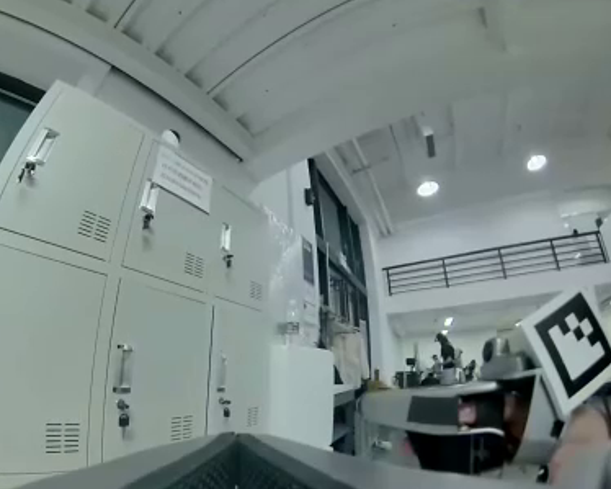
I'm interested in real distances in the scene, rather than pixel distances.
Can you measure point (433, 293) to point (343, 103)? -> Somewhere around 559 cm.
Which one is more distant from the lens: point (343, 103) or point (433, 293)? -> Probably point (433, 293).
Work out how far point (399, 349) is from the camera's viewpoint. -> It's about 611 cm away.
